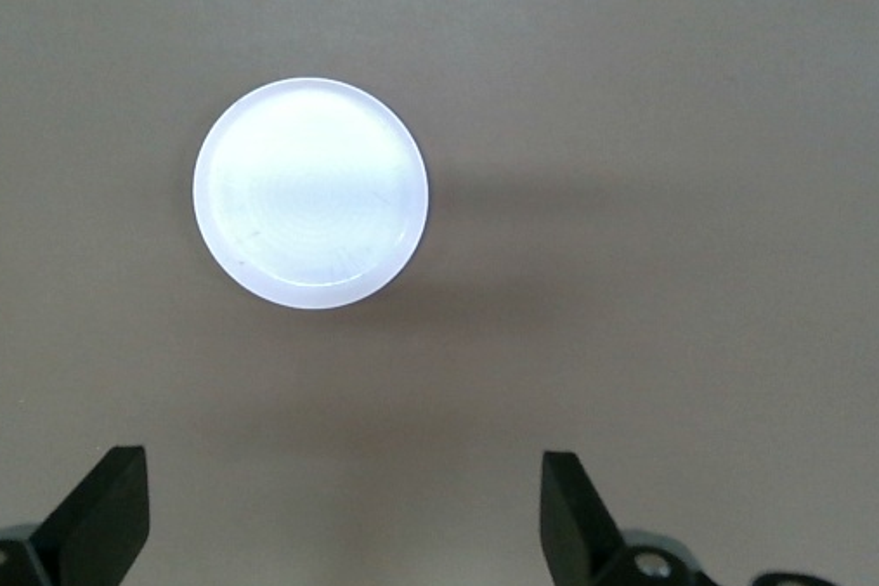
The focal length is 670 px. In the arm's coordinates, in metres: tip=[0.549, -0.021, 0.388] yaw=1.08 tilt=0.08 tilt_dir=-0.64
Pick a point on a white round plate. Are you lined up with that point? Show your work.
White round plate: at (311, 184)
Where the gripper would land: (381, 206)
Offset right in the picture ≈ -0.056 m
Offset up in the picture ≈ 0.018 m
Picture right, in the arm's axes = (cos(yaw), sin(yaw)) = (cos(1.08), sin(1.08)) = (0.471, 0.882)
Picture up, in the arm's axes = (-sin(yaw), cos(yaw)) = (-0.882, 0.471)
Move = offset right · picture right + offset up · picture up = -0.056 · (0.471, 0.882) + 0.018 · (-0.882, 0.471) = (-0.042, -0.041) m
New position = tip + move = (0.549, -0.021) + (-0.042, -0.041) = (0.507, -0.062) m
Distance to move = √((-0.042)² + (-0.041)²) = 0.059 m
Lined up (within 0.02 m)? 0.059 ≥ 0.02, so no
